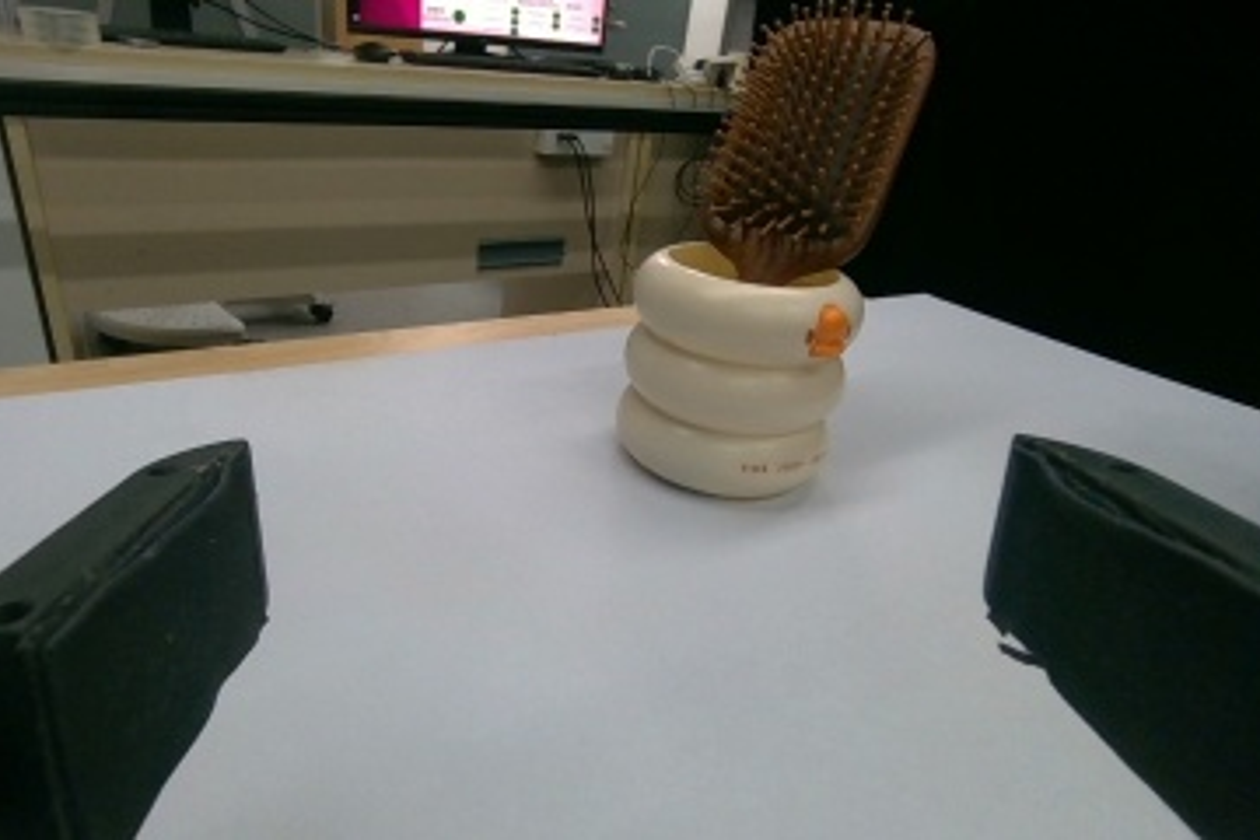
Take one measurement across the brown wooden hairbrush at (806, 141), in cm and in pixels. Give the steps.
True size ≈ 7.8 cm
Edge pixels: (733, 113), (892, 174)
Apparent size = √((892 − 733)² + (174 − 113)²) = 170 px
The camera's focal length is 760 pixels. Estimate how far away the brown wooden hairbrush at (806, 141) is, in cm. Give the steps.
Depth = focal length × true size / apparent size = 760 × 7.8 / 170 = 34.9 cm
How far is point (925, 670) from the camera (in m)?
0.26
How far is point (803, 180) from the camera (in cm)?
33.6
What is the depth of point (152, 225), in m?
1.30
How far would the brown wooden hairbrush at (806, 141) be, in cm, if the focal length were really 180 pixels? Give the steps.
Depth = focal length × true size / apparent size = 180 × 7.8 / 170 = 8.3 cm
